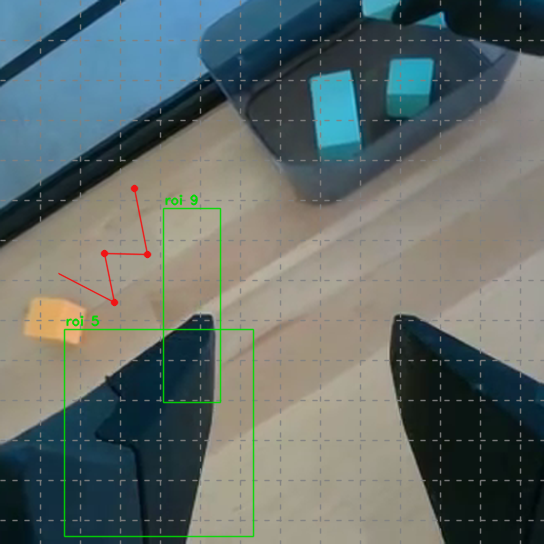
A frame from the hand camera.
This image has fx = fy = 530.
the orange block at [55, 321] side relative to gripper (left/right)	left
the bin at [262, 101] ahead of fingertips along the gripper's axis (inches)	14
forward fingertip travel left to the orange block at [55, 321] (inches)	10
